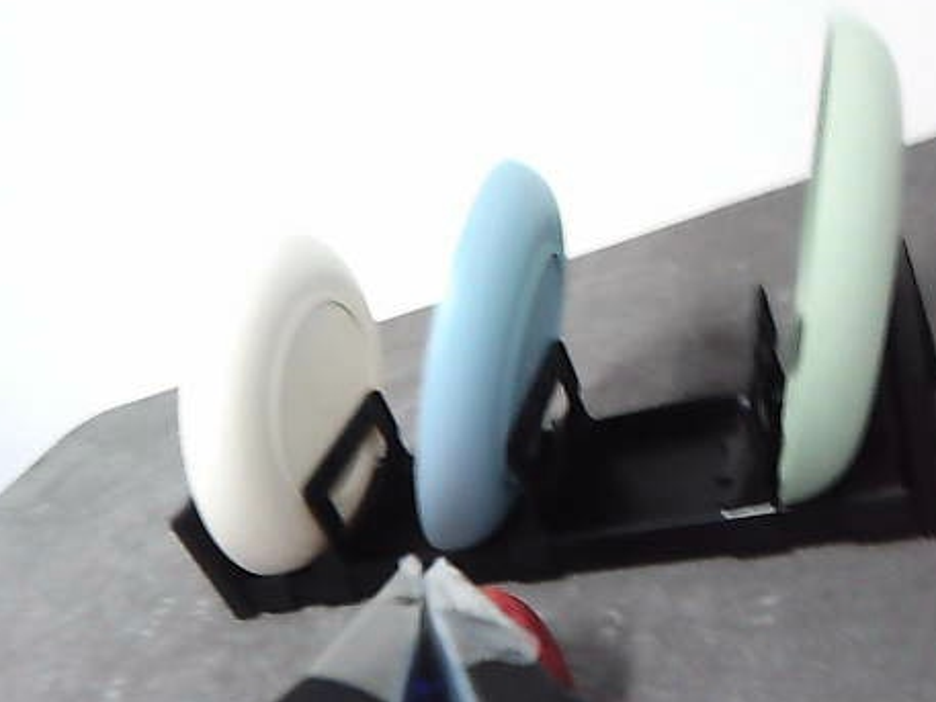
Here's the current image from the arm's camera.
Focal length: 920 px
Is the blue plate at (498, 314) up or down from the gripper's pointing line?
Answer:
down
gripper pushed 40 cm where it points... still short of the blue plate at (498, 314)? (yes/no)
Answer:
no
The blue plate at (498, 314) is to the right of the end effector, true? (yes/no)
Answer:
yes
